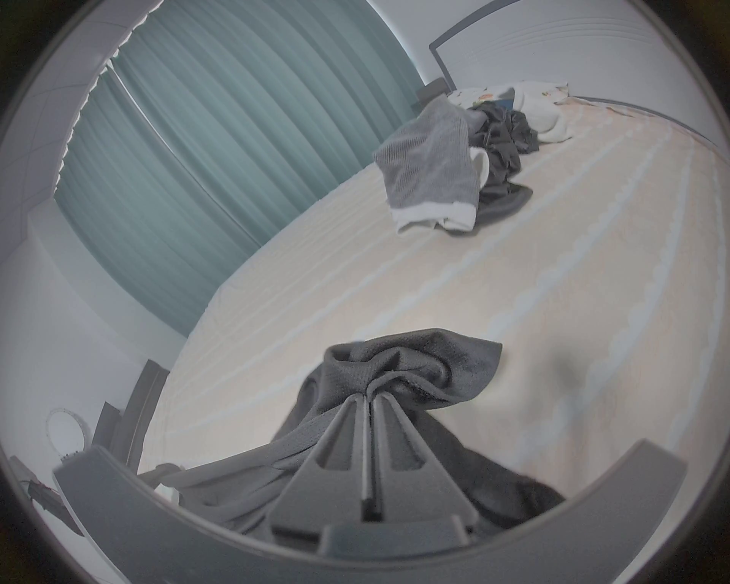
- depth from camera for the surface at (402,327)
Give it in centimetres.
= 18.4
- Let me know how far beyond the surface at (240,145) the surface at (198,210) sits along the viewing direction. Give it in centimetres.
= 16.5
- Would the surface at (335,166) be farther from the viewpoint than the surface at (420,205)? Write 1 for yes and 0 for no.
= 1
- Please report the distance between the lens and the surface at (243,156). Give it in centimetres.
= 106.1
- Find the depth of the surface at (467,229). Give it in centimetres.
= 20.0
